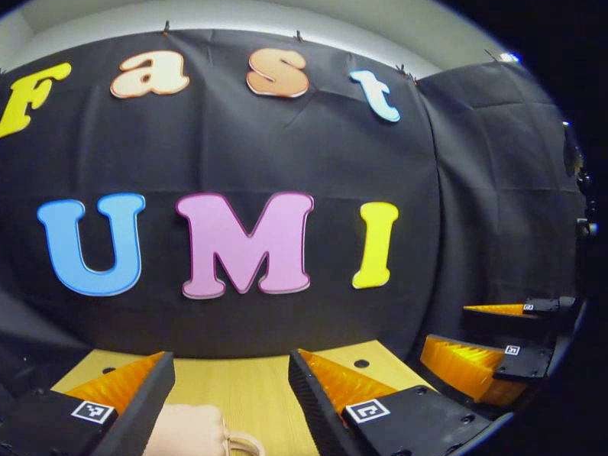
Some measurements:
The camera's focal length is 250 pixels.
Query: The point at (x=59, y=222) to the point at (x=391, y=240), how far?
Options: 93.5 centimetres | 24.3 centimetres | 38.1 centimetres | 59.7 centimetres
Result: 93.5 centimetres
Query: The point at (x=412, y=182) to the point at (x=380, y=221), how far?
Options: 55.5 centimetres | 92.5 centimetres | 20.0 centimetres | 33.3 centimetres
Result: 20.0 centimetres
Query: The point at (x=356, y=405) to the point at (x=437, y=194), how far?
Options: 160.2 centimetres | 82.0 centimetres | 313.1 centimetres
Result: 82.0 centimetres
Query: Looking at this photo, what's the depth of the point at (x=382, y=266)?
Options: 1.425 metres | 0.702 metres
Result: 0.702 metres
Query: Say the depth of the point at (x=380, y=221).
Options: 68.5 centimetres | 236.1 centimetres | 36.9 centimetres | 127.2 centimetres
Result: 68.5 centimetres
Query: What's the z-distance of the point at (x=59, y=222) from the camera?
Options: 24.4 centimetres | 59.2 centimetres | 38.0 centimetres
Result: 38.0 centimetres
